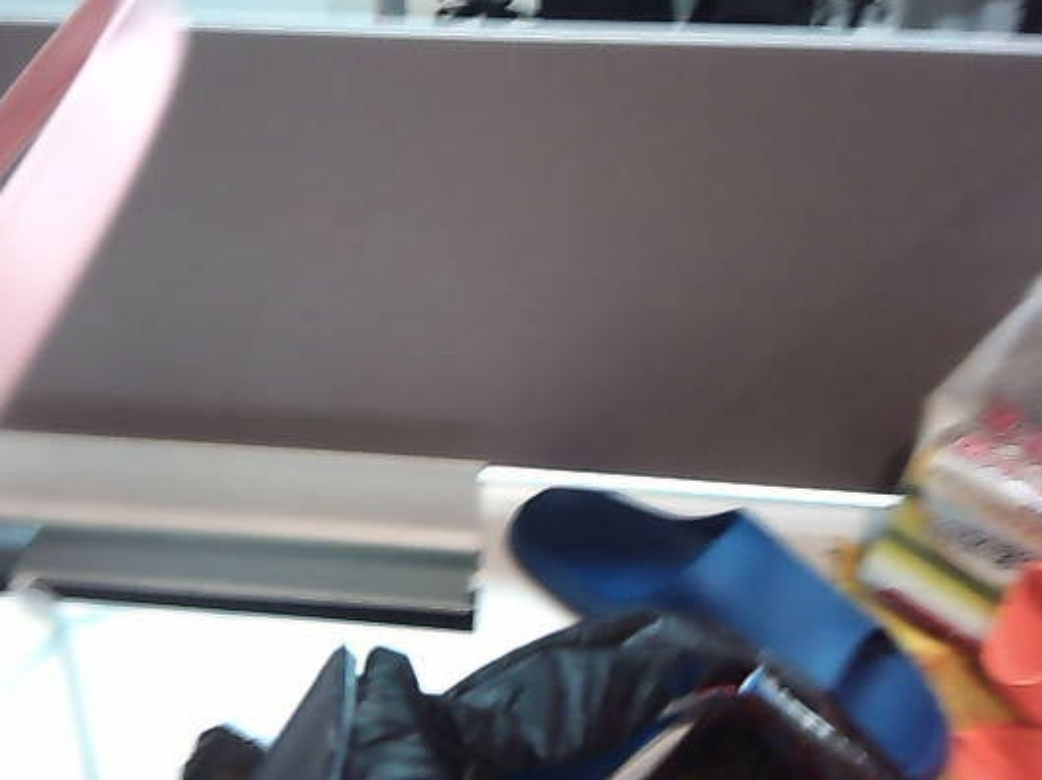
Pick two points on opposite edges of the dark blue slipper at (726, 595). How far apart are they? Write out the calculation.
Real size ~ 26.9 cm
Edge pixels: (531, 498), (935, 700)
Size in pixels = sqrt((935 - 531)**2 + (700 - 498)**2) = 452 px
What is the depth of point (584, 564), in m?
0.593
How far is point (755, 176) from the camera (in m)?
0.527
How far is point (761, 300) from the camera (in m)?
0.570
